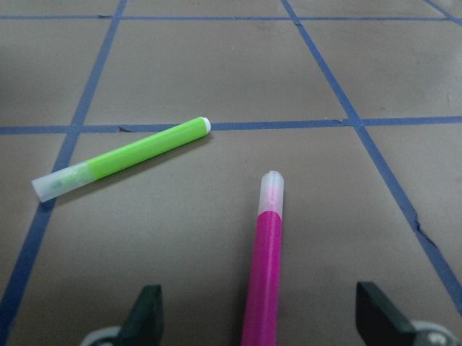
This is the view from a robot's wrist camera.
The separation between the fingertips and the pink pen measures 2 cm.
